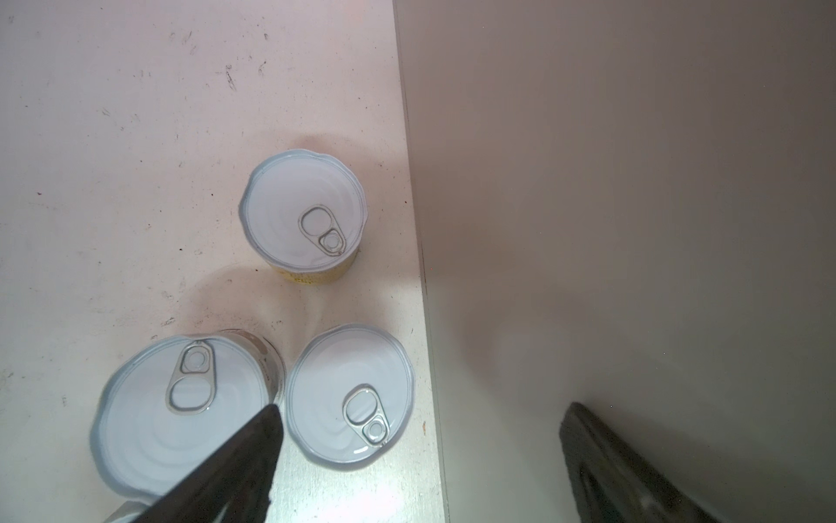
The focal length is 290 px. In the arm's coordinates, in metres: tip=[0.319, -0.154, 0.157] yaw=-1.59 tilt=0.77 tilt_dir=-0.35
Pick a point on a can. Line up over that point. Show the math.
Can: at (303, 213)
Going straight down, the gripper lands at: (374, 385)
Gap right in the image ≈ -0.048 m
Gap up in the image ≈ 0.095 m
Image right, in the arm's axes = (cos(yaw), sin(yaw)) = (cos(-1.59), sin(-1.59)) = (-0.019, -1.000)
Image up, in the arm's axes = (-sin(yaw), cos(yaw)) = (1.000, -0.019)
Move = gap right × image right + gap up × image up = -0.048 × (-0.019, -1.000) + 0.095 × (1.000, -0.019) = (0.096, 0.046) m
Goal = tip + move = (0.319, -0.154) + (0.096, 0.046) = (0.415, -0.108) m
Distance to move = √(0.096² + 0.046²) = 0.106 m
Lined up to begin with (within 0.02 m)? 0.106 ≥ 0.02, so no
